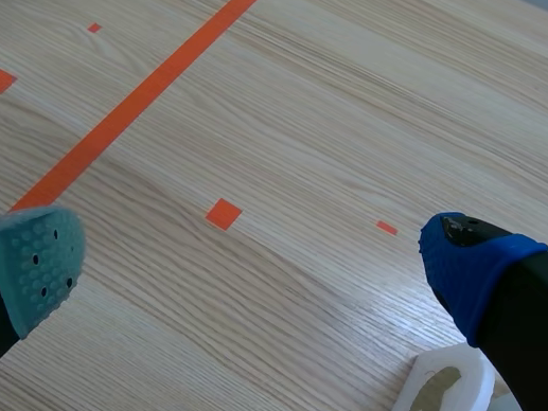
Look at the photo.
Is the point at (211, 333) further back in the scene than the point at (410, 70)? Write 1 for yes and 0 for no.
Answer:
0
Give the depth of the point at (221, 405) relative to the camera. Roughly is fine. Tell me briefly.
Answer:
Its depth is about 10 inches.
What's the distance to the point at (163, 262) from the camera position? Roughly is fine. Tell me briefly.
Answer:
Its depth is about 11 inches.
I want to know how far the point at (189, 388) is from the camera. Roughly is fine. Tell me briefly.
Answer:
About 10 inches.
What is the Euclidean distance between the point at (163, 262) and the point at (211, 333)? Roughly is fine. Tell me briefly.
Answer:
The distance is about 2 inches.
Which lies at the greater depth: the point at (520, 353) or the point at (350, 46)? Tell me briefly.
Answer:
That's the point at (350, 46).
